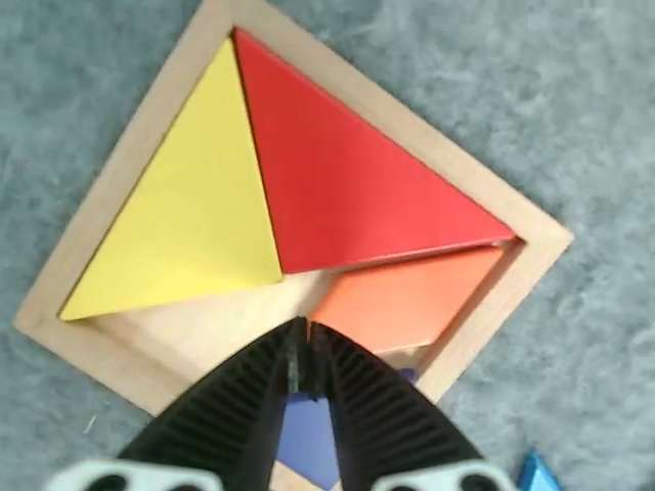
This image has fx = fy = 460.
Input: Tell me the distance from the camera to the square wooden tray located at [532, 246]. A rough figure will do.
Output: Approx. 14 cm
Input: Could you estimate how far the yellow triangle located at [189, 221] is from the camera? A rough figure will do.
Output: Approx. 14 cm
Input: How far off is the red triangle located at [349, 173] from whoever took this picture? A rough figure will do.
Output: Approx. 13 cm
Input: how far apart the yellow triangle located at [189, 221] and the square wooden tray located at [532, 246]
A rough figure will do.
Output: Approx. 10 cm
Input: Tell me the distance from the camera to the spot at [566, 390]. A rough figure will do.
Output: Approx. 15 cm
Input: Tell me the distance from the camera to the spot at [372, 32]. A rough figure will do.
Output: Approx. 13 cm
Input: Work out whether the spot at [259, 284] or the spot at [258, 450] is the more distant one.
Output: The spot at [259, 284]
Input: Give me the depth of the spot at [366, 109]. A rough figure will do.
Output: Approx. 13 cm
